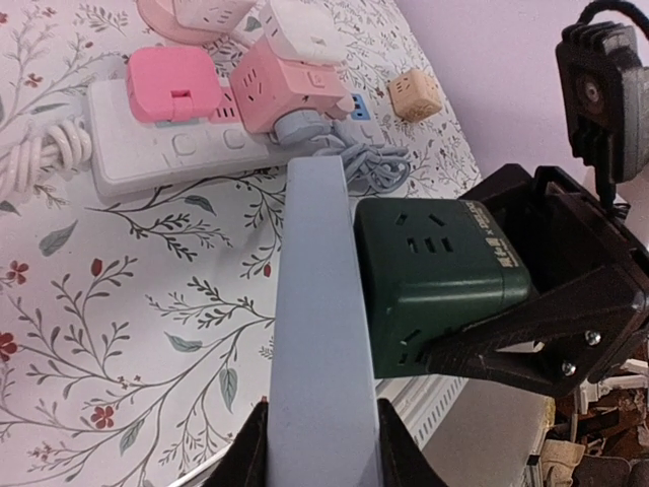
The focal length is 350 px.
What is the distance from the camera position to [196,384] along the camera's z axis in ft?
0.70

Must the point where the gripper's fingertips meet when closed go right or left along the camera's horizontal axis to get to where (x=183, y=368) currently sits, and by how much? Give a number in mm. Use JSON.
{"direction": "left", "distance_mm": 95}

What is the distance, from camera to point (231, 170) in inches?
10.31

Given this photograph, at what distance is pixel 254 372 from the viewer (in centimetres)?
24.4

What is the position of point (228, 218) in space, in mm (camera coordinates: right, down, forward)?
(-73, -16, 264)

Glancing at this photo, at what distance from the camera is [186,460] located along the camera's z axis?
19.1 centimetres

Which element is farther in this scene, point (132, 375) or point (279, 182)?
point (279, 182)

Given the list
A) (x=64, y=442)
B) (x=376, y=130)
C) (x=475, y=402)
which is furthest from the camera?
(x=475, y=402)

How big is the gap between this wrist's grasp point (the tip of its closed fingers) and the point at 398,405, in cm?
28.4

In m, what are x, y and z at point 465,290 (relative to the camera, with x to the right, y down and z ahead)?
(0.044, 0.016, 0.100)

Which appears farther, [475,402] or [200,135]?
[475,402]

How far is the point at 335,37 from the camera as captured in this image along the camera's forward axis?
0.790ft

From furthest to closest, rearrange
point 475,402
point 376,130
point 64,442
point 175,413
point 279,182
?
point 475,402
point 376,130
point 279,182
point 175,413
point 64,442

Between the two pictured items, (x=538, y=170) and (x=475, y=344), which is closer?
(x=475, y=344)

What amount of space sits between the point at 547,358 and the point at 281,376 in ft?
0.38

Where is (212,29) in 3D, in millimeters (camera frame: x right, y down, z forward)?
(-95, -182, 254)

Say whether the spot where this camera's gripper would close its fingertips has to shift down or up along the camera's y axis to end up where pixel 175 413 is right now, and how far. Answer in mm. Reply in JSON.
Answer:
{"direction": "down", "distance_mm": 65}

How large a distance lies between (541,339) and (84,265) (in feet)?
0.80

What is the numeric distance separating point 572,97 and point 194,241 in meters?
0.24

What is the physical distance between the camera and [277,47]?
0.689ft

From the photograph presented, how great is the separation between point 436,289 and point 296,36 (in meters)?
0.20

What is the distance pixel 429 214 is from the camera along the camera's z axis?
0.407 feet

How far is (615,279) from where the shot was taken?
0.09 m

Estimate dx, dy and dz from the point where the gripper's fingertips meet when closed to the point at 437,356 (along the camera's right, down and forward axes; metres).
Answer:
(0.039, -0.012, 0.017)

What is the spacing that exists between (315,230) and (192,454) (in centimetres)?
19.0

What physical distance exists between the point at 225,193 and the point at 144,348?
0.13 m

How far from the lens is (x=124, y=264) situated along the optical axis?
0.664ft
